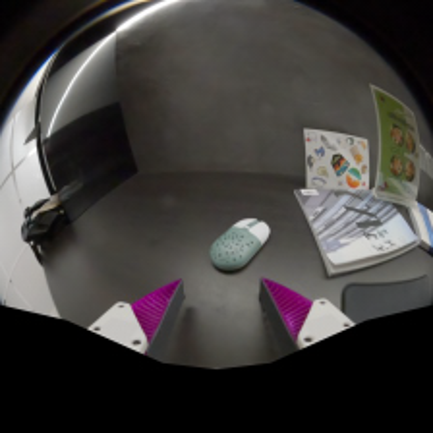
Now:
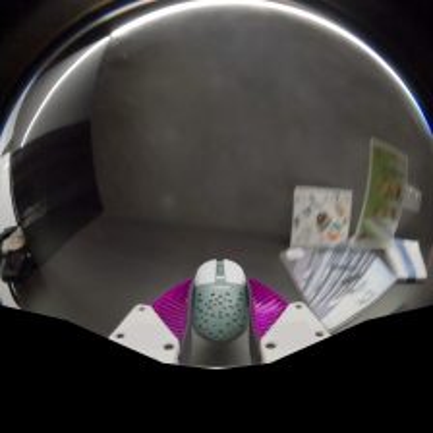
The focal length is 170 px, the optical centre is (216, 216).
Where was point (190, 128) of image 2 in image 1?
[205, 88]
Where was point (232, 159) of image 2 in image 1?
[245, 109]
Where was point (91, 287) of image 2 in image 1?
[116, 224]
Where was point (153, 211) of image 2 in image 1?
[181, 165]
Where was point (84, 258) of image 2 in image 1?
[115, 206]
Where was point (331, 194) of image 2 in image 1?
[344, 137]
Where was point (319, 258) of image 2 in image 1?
[335, 199]
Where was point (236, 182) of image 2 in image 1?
[252, 129]
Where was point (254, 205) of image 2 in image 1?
[271, 150]
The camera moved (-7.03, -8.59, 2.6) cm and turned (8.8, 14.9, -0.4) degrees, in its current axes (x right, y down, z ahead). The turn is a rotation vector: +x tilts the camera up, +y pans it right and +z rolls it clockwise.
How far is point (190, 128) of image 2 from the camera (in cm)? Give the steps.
Same point in image 1: (205, 88)
Lens distortion: too large to triangulate
Depth ≈ 40.7 cm
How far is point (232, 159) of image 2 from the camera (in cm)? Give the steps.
Same point in image 1: (245, 109)
Lens distortion: too large to triangulate
Depth ≈ 42.2 cm
